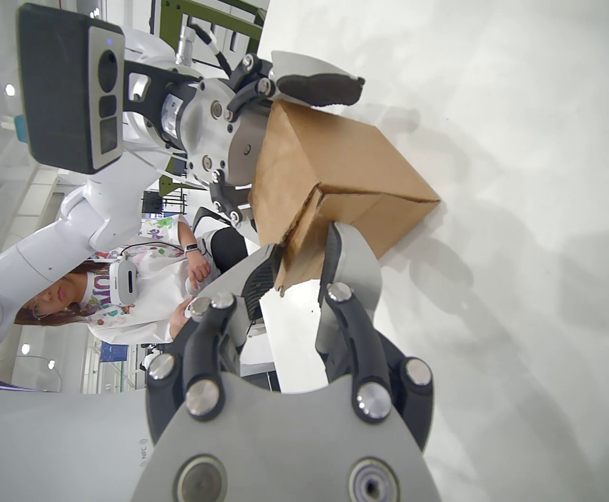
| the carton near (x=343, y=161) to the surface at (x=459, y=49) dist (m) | 0.093 |
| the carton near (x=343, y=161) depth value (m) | 0.116 |
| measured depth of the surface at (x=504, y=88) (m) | 0.098 |
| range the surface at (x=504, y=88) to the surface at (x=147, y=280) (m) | 0.966 |
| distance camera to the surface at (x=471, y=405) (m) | 0.114 |
